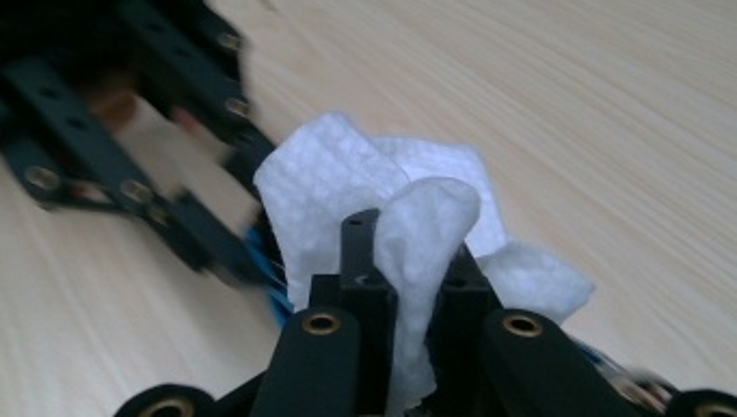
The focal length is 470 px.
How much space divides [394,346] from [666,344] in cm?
15.0

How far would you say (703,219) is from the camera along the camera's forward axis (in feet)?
0.709

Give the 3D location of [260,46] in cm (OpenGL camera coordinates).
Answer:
(-6.7, 10.1, -29.0)

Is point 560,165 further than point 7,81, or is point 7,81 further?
point 560,165

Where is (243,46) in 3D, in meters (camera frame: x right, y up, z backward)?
(-0.042, 0.054, -0.154)

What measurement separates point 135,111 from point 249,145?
75mm

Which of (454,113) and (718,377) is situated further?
(454,113)

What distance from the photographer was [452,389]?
0.078 metres

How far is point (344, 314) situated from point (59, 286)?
0.562 ft

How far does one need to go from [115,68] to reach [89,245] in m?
0.083

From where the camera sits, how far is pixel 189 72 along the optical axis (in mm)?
141

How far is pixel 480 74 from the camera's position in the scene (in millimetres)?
276

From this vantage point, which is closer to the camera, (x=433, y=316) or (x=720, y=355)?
(x=433, y=316)

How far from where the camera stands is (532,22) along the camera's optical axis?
30.9 centimetres

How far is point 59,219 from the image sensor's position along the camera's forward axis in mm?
207

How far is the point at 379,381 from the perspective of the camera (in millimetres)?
76

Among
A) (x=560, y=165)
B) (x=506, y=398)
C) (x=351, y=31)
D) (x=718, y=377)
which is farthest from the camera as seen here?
(x=351, y=31)

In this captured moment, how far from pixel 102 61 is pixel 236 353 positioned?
0.370ft

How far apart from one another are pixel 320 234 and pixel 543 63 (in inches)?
9.36

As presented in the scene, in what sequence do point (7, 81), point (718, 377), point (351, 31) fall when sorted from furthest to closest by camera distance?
point (351, 31) → point (718, 377) → point (7, 81)

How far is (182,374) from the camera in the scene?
167mm

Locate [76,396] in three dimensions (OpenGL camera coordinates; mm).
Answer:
(-104, -67, -161)

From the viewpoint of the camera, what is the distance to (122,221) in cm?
20.8
